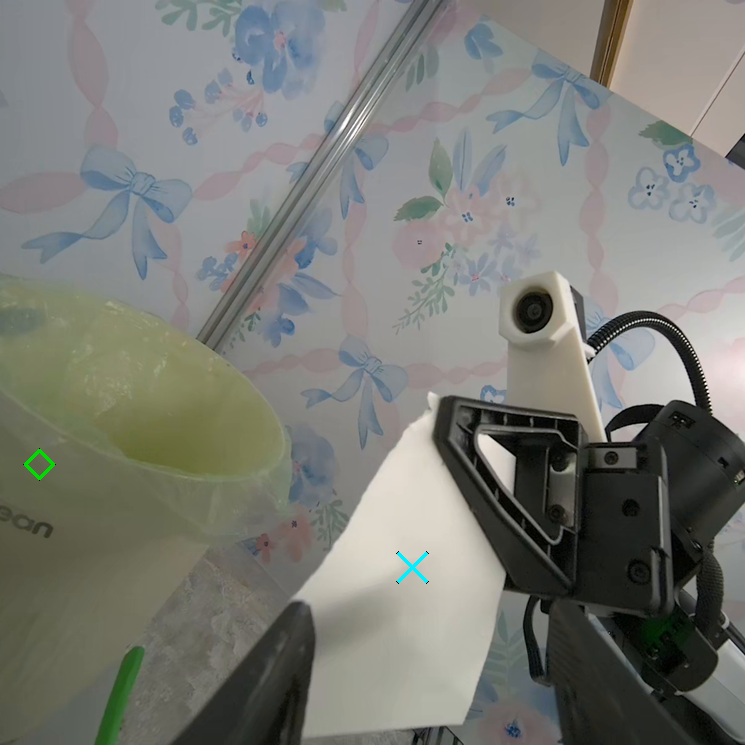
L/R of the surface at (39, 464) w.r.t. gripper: left
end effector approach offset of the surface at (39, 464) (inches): 6
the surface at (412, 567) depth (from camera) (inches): 4
